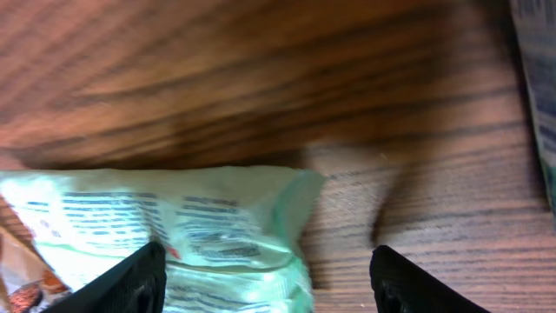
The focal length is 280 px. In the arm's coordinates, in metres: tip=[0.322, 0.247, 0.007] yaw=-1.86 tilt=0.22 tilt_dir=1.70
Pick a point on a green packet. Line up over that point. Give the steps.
Green packet: at (224, 214)
Going straight down, the gripper lands at: (274, 258)
Gap right in the image ≈ -0.013 m
Gap up in the image ≈ 0.022 m
Image right, in the arm's axes = (cos(yaw), sin(yaw)) = (cos(-1.86), sin(-1.86)) = (-0.285, -0.958)
Image up, in the arm's axes = (-sin(yaw), cos(yaw)) = (0.958, -0.285)
Move = gap right × image right + gap up × image up = -0.013 × (-0.285, -0.958) + 0.022 × (0.958, -0.285) = (0.025, 0.006) m
Target = tip + move = (0.322, 0.247) + (0.025, 0.006) = (0.347, 0.253) m
Length of the move = √(0.025² + 0.006²) = 0.026 m
Already lined up (within 0.02 m)? 0.026 ≥ 0.02, so no
